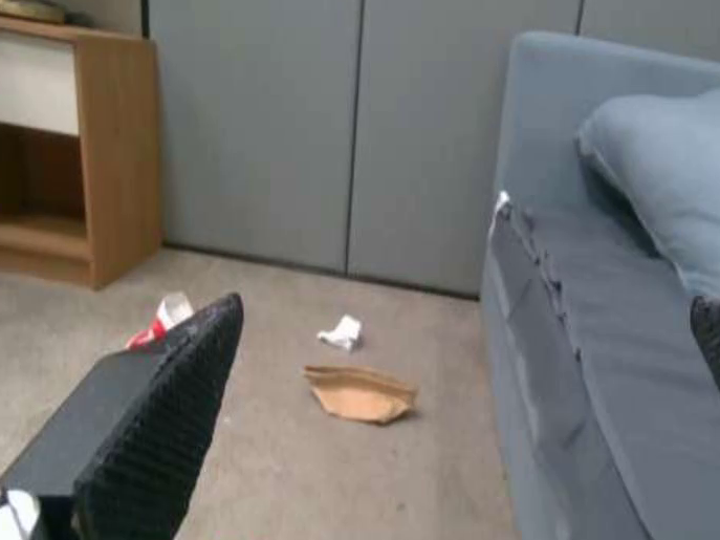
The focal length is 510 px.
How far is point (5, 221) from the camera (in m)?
1.264
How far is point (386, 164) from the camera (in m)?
1.375
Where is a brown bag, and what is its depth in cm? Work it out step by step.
Pixel: (360, 394)
Edge pixels: (312, 387), (415, 402)
Span in pixels = sqrt((415 - 312)**2 + (402 - 387)**2) = 104 px
True span ~ 19.7 cm
Depth = focal length * true span / span in pixels = 510 * 19.7 / 104 = 96.6 cm
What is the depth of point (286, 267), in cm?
146.2
